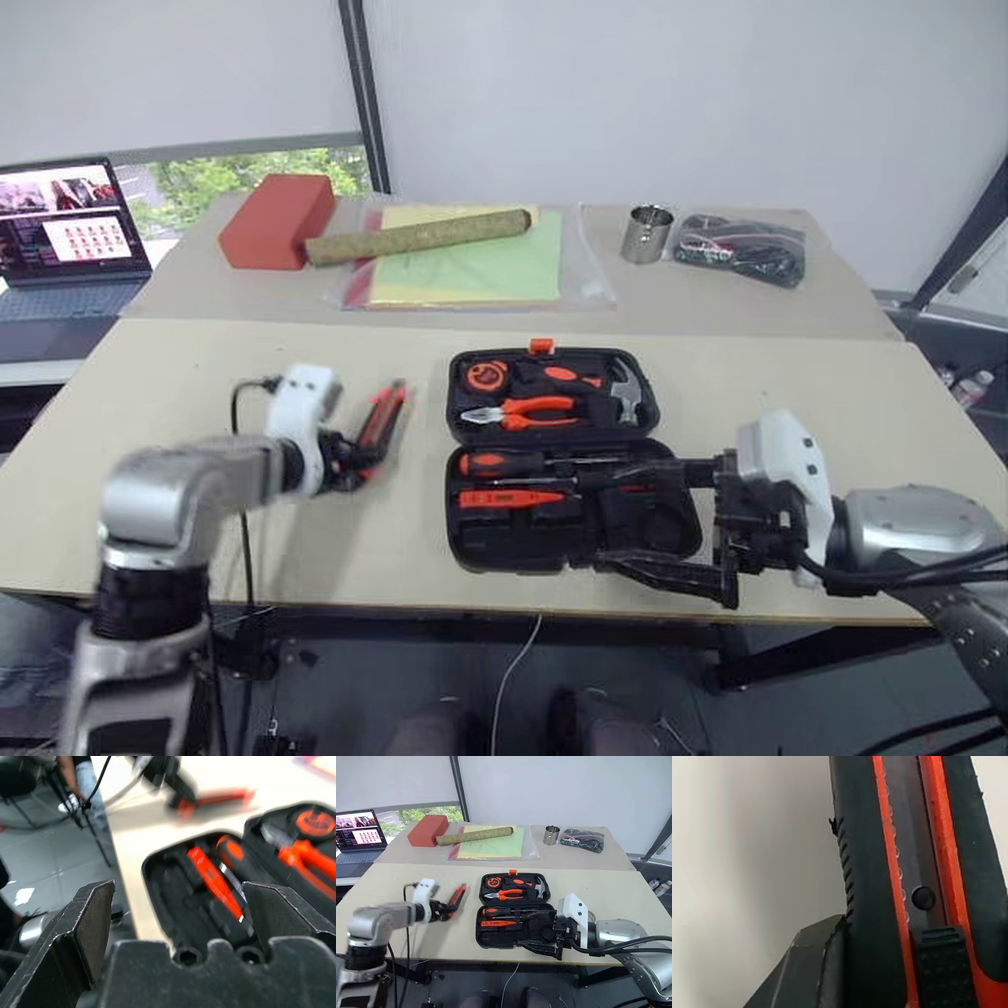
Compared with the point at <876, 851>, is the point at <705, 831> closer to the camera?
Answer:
No
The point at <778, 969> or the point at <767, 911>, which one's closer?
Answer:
The point at <778, 969>
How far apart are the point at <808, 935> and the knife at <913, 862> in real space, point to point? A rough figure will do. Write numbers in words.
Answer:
One inch
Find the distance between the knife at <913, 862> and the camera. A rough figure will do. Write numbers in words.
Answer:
Four inches
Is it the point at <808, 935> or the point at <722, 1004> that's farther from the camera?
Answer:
The point at <722, 1004>
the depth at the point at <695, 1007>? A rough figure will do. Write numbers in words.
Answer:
Four inches
